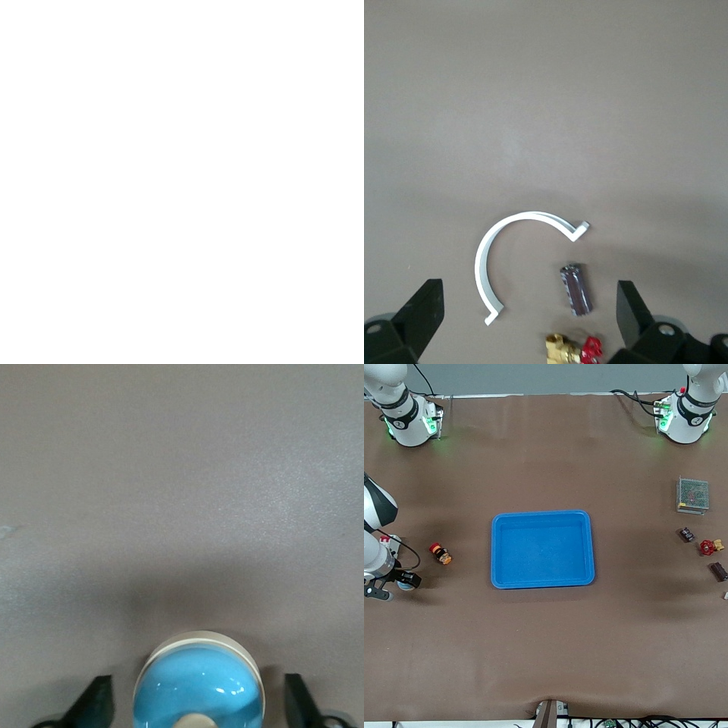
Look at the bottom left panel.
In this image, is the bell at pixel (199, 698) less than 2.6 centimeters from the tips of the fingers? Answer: No
